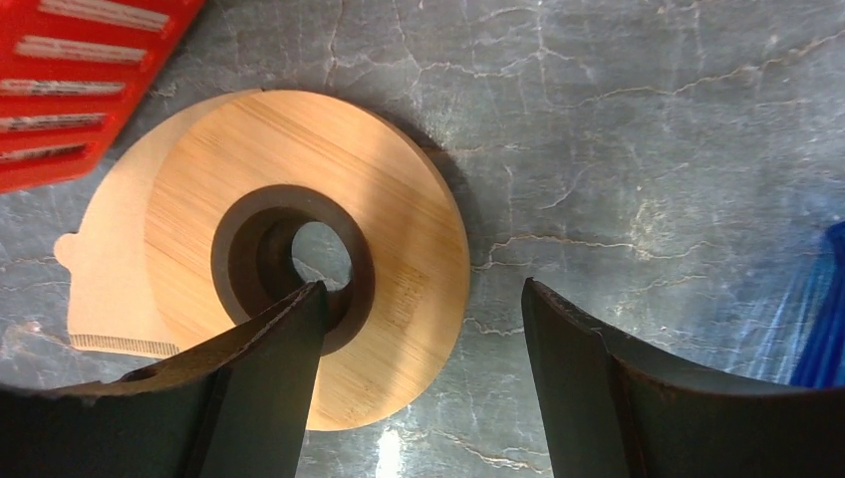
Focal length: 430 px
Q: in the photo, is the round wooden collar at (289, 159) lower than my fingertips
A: No.
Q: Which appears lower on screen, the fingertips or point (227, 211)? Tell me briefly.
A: The fingertips are lower in the 2D image.
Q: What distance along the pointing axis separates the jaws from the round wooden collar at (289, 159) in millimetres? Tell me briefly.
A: About 27 millimeters.
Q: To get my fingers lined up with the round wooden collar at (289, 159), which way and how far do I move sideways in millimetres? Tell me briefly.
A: Should be 43 millimeters to the left.
